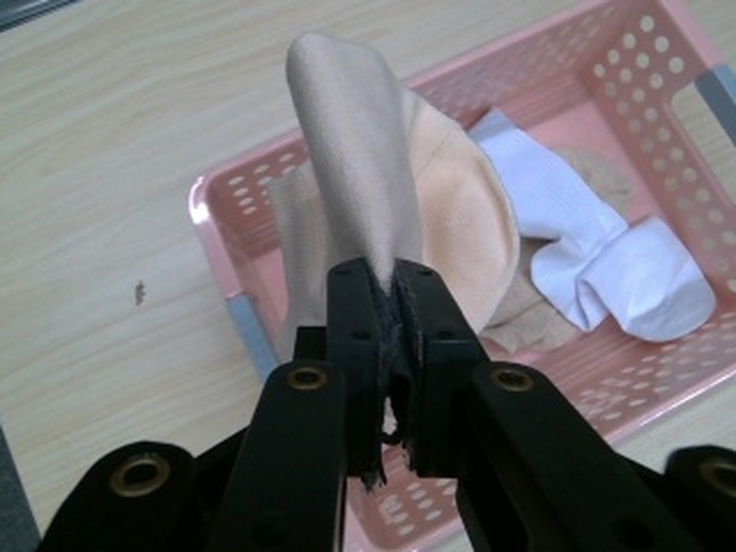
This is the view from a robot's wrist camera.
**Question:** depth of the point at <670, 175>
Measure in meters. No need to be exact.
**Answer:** roughly 0.34 m

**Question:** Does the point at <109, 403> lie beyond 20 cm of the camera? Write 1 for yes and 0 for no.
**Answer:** 1

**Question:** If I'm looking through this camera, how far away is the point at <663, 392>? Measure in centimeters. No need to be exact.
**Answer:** roughly 27 cm

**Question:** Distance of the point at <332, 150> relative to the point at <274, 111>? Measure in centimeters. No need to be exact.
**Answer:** roughly 26 cm

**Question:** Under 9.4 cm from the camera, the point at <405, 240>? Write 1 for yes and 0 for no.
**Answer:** 0

